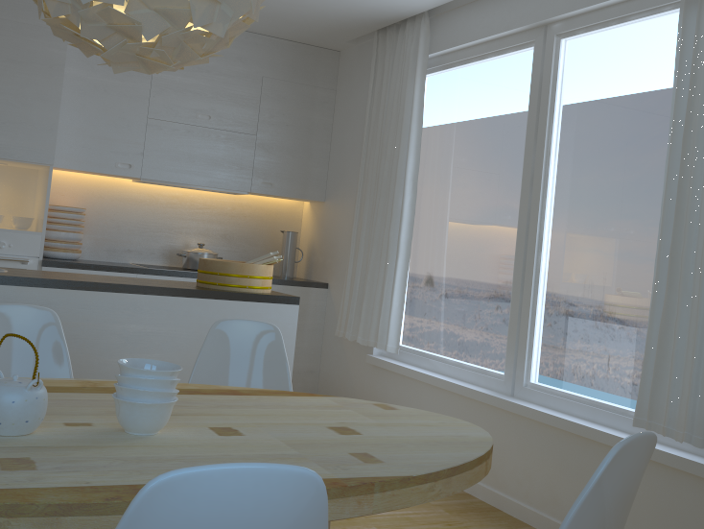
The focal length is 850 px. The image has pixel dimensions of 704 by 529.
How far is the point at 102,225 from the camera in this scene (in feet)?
19.8

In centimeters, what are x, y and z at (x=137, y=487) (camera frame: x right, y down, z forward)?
(-39, 40, 157)

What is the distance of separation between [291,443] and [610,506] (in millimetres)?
756

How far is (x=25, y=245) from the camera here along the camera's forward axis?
17.3ft

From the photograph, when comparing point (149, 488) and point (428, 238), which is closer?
point (149, 488)

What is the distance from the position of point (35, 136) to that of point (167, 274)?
121 centimetres

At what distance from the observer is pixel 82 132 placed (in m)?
5.55

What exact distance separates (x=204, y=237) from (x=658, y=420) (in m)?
3.91

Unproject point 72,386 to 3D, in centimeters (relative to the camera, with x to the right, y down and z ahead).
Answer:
(-81, 35, 246)

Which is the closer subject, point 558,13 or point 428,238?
point 558,13

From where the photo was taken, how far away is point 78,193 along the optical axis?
19.5ft

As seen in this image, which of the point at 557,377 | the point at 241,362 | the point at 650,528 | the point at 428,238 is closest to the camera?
the point at 241,362

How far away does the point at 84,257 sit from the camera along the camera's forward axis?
5.99 m

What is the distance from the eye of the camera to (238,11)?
6.57ft

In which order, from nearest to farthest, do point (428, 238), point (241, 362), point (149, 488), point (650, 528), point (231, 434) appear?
point (149, 488)
point (231, 434)
point (241, 362)
point (650, 528)
point (428, 238)

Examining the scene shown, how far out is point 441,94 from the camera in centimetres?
524

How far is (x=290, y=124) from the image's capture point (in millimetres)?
6226

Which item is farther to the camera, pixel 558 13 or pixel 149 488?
pixel 558 13

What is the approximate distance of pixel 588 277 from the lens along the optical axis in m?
4.00

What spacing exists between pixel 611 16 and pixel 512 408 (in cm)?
192

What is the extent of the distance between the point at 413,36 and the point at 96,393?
358cm

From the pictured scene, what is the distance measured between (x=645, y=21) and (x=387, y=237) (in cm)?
210

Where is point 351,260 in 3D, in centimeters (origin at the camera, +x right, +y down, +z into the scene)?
(0, -3, 578)
